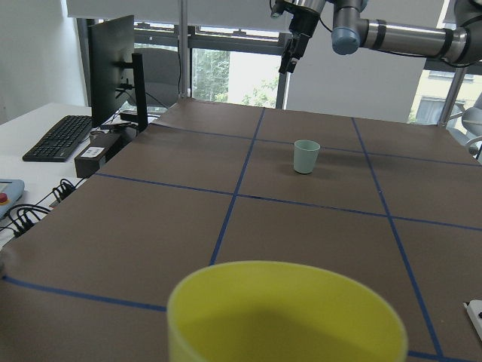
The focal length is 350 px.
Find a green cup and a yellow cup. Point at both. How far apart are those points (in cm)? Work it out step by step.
Green cup: at (306, 150), depth: about 101.2 cm
Yellow cup: at (239, 311), depth: about 16.1 cm
Difference in the image plane: about 24.4 cm
Depth difference = 101.2 - 16.1 = 85.1 cm
Distance = sqrt(difference in the image plane^2 + depth difference^2) = sqrt(24.4^2 + 85.1^2) = 88.5 cm
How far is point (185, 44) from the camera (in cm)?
153.7
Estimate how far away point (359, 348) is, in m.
0.142
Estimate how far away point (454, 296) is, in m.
0.663
